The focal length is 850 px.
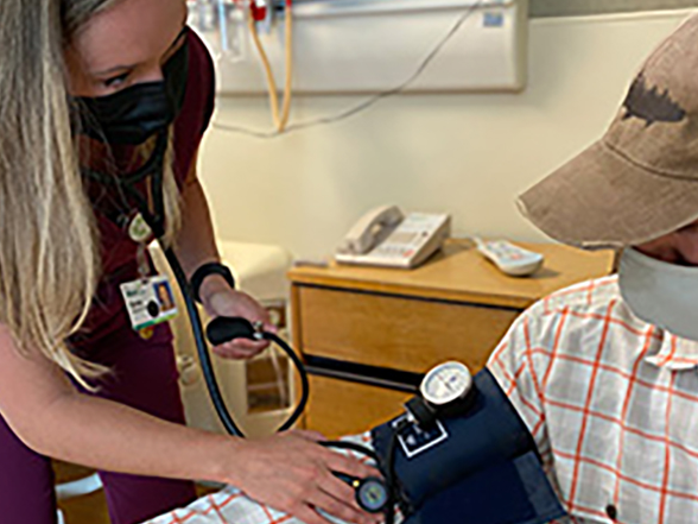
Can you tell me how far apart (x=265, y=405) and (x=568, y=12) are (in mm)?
1342

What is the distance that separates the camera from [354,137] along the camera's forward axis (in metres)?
2.36

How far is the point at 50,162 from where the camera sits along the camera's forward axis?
0.81 meters

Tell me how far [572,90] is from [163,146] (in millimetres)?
1300

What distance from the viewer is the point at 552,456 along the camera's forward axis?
0.99m

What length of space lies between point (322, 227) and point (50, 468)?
1.45m

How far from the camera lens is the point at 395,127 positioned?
2291 mm

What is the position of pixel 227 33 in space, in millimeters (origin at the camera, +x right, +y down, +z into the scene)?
(-339, -635, 2353)

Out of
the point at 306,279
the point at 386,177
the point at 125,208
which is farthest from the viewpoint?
the point at 386,177

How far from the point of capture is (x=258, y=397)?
251cm

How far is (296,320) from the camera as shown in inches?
78.6

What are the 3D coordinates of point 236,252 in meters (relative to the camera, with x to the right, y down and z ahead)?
(-0.31, -0.03, 2.31)

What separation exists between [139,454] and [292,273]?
1.08m

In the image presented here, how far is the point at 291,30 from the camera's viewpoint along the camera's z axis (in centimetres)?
229

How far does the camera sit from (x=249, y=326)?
1.13 metres

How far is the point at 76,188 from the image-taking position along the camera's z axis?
84 cm

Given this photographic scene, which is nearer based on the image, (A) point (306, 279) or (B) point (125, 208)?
(B) point (125, 208)

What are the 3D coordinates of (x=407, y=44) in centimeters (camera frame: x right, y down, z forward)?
(15, -55, 215)

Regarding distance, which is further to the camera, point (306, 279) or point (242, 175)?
point (242, 175)

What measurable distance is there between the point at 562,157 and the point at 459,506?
1356mm

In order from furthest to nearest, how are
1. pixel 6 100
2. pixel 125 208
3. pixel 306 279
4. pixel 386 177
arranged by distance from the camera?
pixel 386 177
pixel 306 279
pixel 125 208
pixel 6 100

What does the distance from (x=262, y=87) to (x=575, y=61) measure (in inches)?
34.0
